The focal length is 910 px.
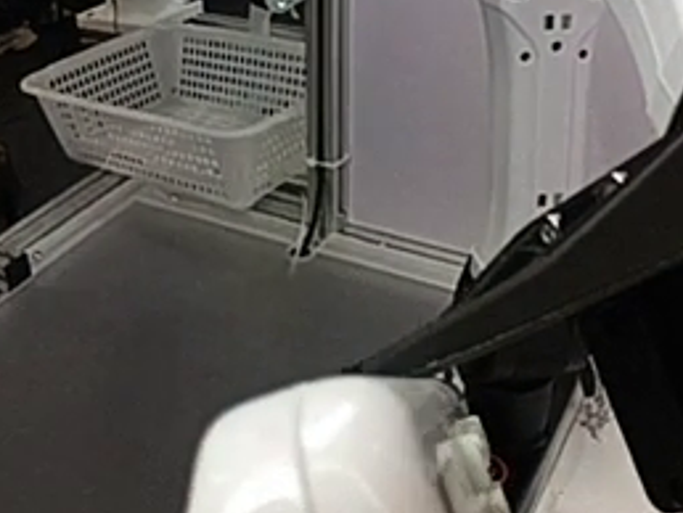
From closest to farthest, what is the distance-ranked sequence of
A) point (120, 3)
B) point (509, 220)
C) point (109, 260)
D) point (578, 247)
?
1. point (578, 247)
2. point (509, 220)
3. point (109, 260)
4. point (120, 3)

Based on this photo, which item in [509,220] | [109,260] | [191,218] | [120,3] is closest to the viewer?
[509,220]

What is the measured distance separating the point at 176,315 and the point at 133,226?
0.163 metres

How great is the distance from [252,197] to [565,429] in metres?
0.405

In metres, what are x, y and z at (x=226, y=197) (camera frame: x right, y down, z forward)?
(-0.117, -0.060, 0.922)

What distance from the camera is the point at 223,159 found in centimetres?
89.0

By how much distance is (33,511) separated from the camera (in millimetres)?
588

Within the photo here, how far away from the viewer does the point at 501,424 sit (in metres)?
0.619

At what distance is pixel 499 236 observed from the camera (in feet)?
1.768

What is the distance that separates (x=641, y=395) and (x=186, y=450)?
1.660 ft

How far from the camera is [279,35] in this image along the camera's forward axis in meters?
1.134

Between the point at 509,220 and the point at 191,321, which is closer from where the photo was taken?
the point at 509,220

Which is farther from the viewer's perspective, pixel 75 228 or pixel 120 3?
pixel 120 3

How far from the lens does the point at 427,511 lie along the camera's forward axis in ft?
0.215

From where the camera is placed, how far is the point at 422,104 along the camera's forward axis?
2.590ft

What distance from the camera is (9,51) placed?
324.6 cm

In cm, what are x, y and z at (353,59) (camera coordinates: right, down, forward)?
(1.0, -17.5, 80.1)

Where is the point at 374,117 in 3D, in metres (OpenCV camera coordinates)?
(0.030, -0.125, 0.819)

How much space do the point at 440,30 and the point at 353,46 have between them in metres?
0.088

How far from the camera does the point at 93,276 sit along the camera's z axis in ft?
2.729

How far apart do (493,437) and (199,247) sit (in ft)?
1.235

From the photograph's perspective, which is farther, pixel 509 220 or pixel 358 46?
pixel 358 46

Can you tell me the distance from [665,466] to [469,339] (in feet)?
0.254
